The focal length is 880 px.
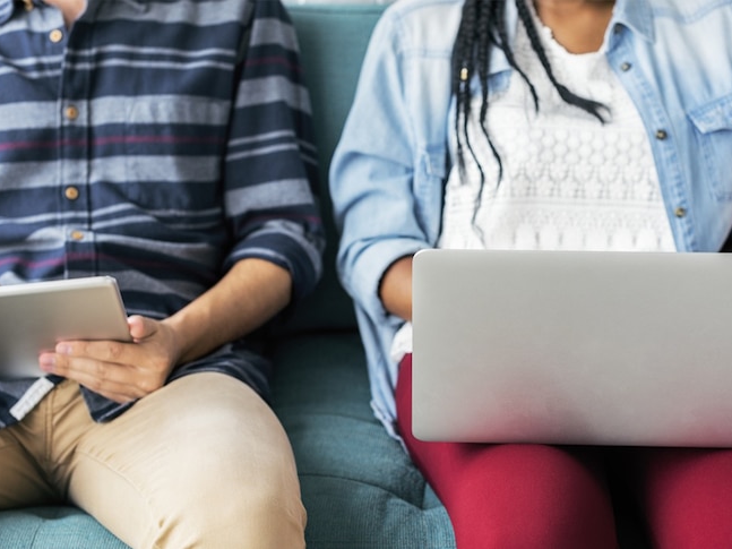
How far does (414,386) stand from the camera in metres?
0.82

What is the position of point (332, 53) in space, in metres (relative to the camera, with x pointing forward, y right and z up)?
(1.43, -0.06, 0.36)

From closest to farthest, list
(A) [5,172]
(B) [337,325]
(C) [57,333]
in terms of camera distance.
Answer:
1. (C) [57,333]
2. (A) [5,172]
3. (B) [337,325]

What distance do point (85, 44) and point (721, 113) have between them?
877 millimetres

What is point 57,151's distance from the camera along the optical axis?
3.92 feet

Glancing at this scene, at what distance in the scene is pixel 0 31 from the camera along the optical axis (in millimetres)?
1224

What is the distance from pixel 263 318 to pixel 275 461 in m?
0.31

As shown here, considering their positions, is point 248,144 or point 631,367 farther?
point 248,144

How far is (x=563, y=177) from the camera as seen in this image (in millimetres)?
1160

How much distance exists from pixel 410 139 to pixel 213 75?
11.6 inches

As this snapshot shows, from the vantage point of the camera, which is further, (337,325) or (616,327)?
(337,325)

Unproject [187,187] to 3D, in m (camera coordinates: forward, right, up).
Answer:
(1.24, -0.25, 0.12)

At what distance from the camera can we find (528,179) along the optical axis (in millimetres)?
1160

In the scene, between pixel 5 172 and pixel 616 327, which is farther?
pixel 5 172

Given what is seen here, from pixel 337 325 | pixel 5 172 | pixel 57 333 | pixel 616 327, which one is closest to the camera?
pixel 616 327

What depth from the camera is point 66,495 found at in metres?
1.06

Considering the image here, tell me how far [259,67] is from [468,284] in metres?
0.66

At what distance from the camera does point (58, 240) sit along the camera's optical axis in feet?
3.90

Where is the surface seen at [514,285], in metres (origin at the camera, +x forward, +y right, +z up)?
(0.75, 0.13, -0.01)

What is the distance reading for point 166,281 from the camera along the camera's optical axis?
1213 millimetres

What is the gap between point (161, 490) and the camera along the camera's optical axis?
91 centimetres

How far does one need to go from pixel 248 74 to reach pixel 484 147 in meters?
0.37

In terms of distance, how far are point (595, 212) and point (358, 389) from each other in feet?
1.43
